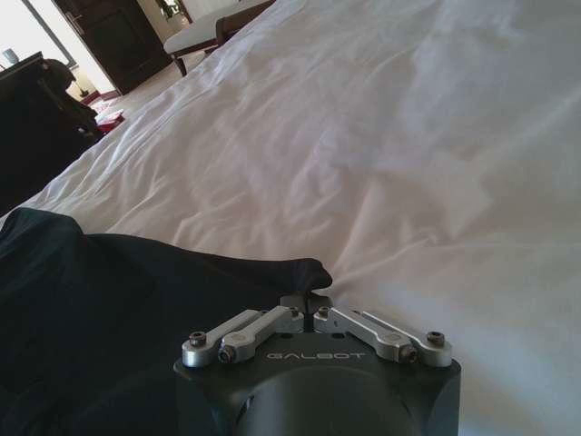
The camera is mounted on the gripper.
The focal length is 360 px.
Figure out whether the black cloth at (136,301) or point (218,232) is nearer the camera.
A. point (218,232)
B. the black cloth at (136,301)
B. the black cloth at (136,301)
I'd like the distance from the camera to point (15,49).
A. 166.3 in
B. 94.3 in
A. 166.3 in
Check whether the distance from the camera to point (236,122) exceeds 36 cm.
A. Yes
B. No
A. Yes
